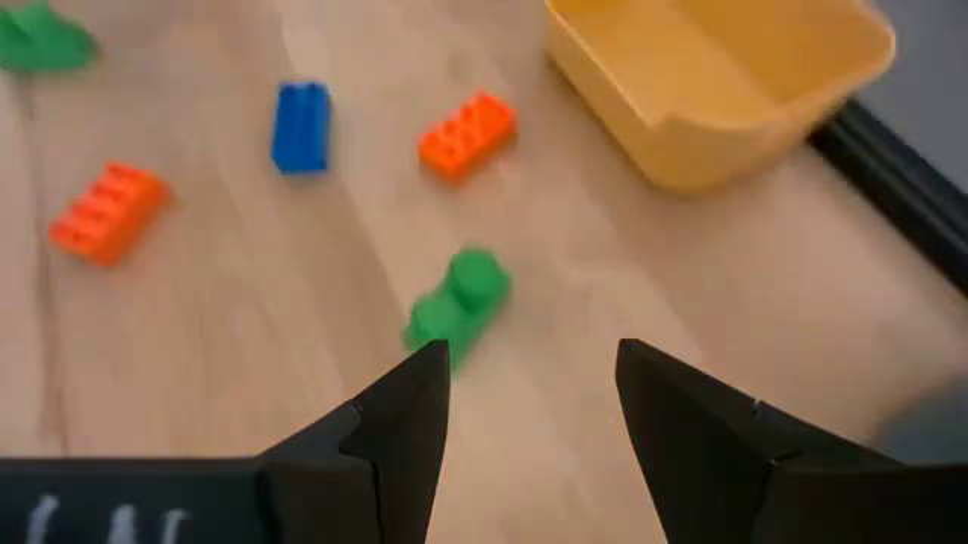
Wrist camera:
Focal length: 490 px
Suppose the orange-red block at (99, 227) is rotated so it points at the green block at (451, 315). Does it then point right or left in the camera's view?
Right.

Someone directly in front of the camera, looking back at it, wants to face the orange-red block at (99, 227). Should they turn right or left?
Right.

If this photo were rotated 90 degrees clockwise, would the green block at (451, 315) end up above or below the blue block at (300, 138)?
Below.

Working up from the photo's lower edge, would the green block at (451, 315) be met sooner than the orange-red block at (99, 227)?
Yes.

